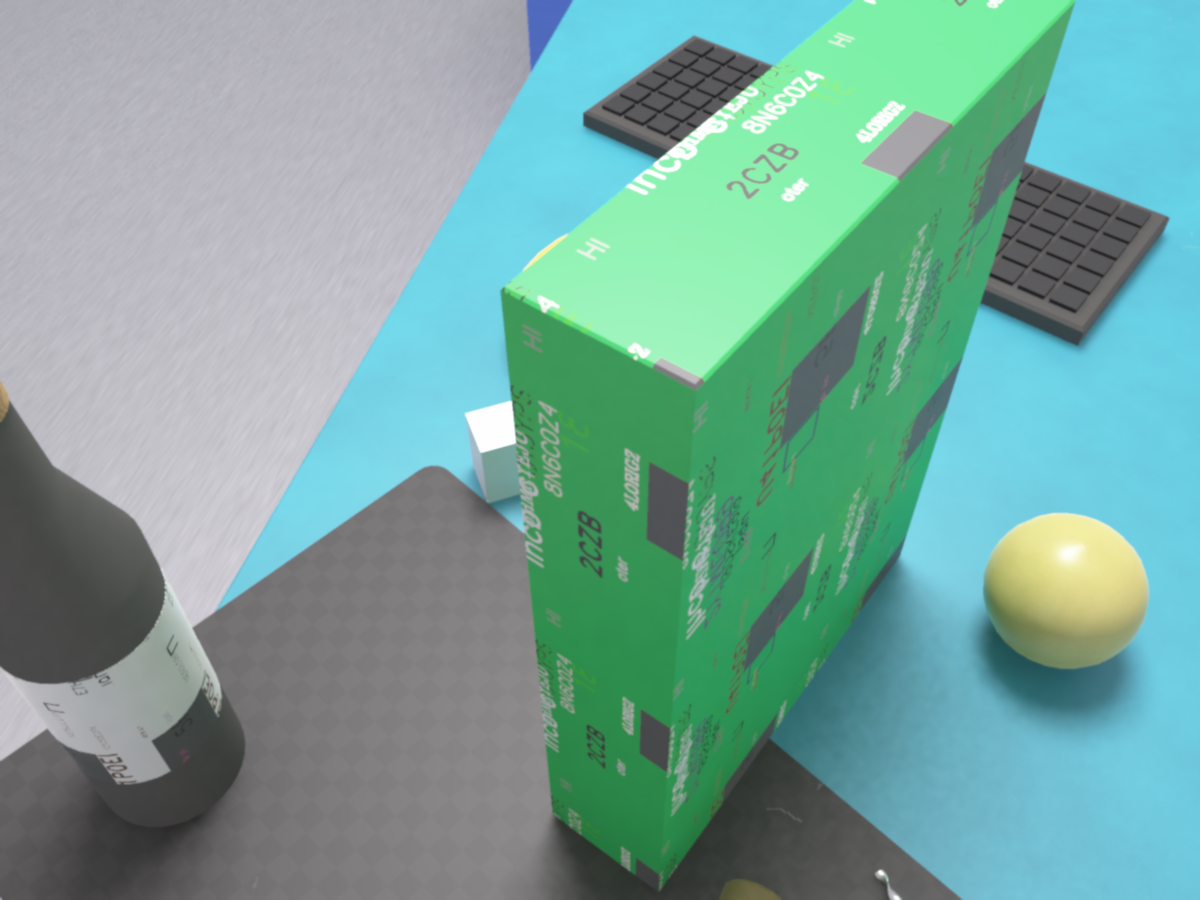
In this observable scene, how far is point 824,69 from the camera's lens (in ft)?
1.031

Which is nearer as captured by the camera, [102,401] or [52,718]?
[52,718]

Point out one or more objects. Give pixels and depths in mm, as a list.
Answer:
- box (753, 396): 266 mm

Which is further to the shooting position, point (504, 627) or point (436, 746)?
point (504, 627)

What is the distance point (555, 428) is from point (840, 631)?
27.4 centimetres

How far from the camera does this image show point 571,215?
2.391 ft

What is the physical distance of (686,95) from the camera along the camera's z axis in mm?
788

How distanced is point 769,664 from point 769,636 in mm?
26

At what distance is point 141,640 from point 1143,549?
0.449m

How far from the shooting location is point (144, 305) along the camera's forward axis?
1.916m

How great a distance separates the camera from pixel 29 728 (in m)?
1.403

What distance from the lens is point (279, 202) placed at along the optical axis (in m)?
2.099

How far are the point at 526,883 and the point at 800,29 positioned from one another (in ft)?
2.226

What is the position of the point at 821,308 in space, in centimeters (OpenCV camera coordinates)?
(5.4, -3.4, 27.7)

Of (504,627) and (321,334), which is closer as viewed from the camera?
(504,627)

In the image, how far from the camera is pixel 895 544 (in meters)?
0.523

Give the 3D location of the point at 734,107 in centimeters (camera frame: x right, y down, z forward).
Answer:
(3.6, -9.0, 30.2)

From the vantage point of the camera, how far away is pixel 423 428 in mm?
609
